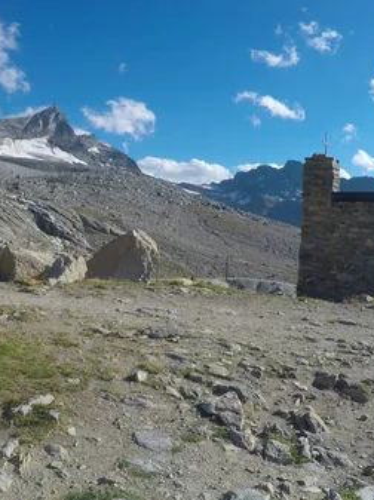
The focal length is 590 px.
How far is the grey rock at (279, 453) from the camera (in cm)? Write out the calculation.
Edges: (262, 446), (294, 458)
Physical size ≈ 37.2 cm
Size in pixels = √((294 - 262)² + (458 - 446)²) = 34 px
Depth = focal length × physical size / size in pixels = 590 × 37.2 / 34 = 645.5 cm
